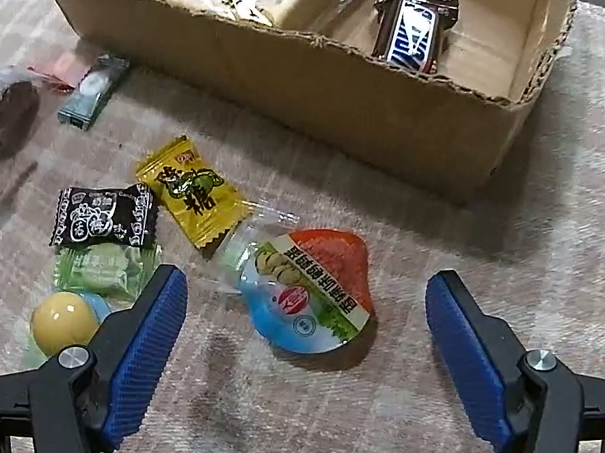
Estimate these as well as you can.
If I poke the black candy @ (106, 216) on its left side, will it slide toward the centre of the photo? -> yes
If a marble started at the yellow ball and rolled straight toward the right edge of the photo, would it cross the photo's centre line? -> yes
Would a block dropped immediately to the image-right of the jelly cup crowd the space between the jelly cup and the green candy @ (102, 270)? -> no
If you rotated the image a full 360 degrees, which side of the yellow candy @ (195, 192) would the yellow ball be on, right or left? -> left
If this shot were printed on clear film and looked at from the front, would the green candy @ (102, 270) appear on the left or right of the jelly cup? -> left
